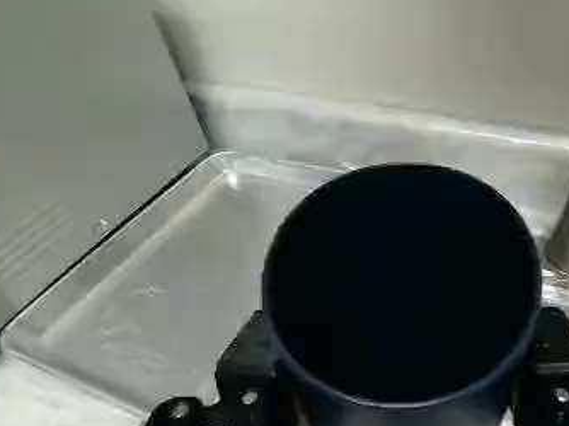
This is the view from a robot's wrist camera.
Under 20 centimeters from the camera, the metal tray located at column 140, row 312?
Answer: no
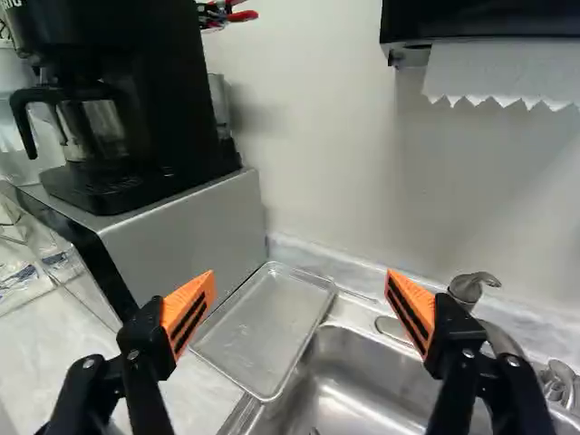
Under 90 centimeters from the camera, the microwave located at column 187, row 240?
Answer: yes
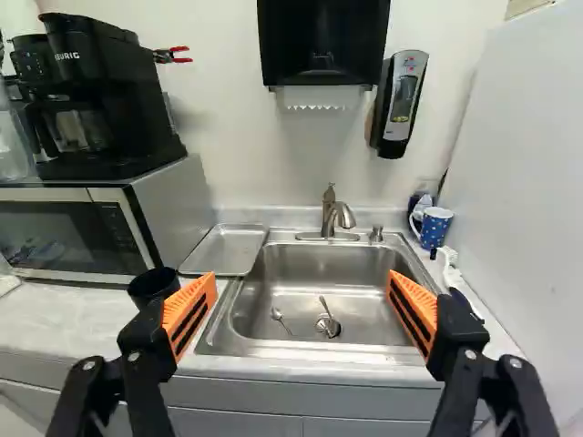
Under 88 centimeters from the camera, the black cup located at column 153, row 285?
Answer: yes
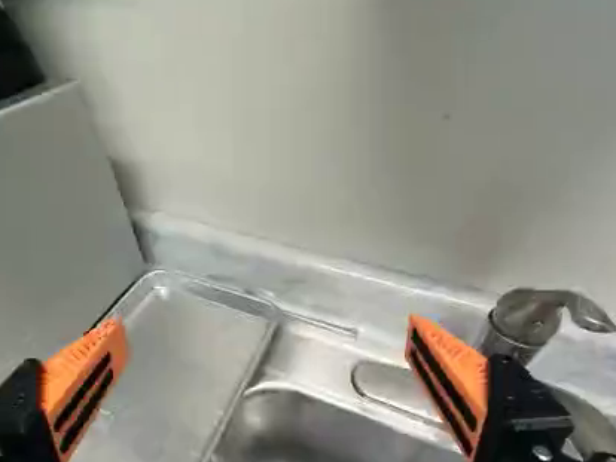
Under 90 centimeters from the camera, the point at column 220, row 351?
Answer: yes
